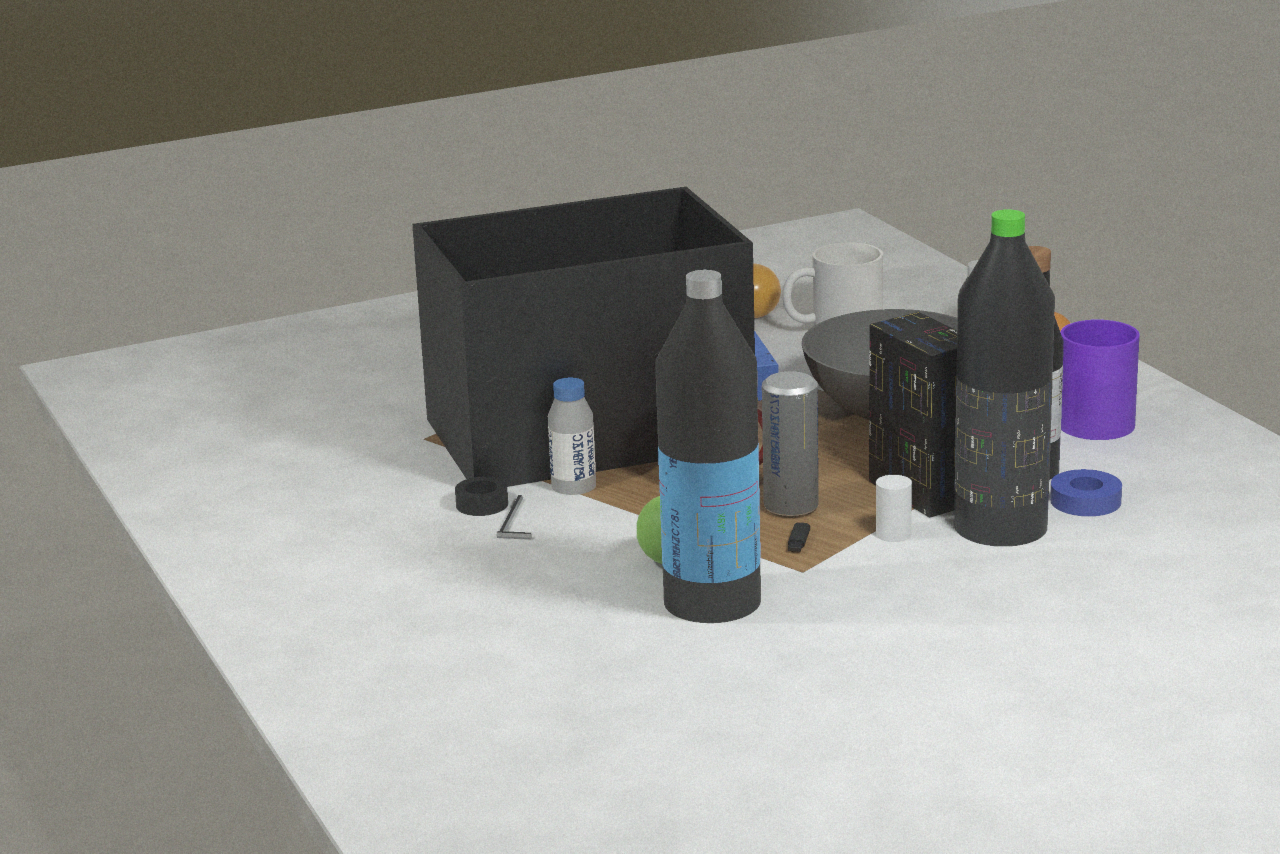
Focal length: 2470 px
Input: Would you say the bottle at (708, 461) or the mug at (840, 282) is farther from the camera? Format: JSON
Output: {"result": "mug"}
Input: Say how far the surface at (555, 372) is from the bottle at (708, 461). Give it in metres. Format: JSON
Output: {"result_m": 0.36}
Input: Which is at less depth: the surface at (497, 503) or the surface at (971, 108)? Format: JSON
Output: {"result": "surface at (497, 503)"}
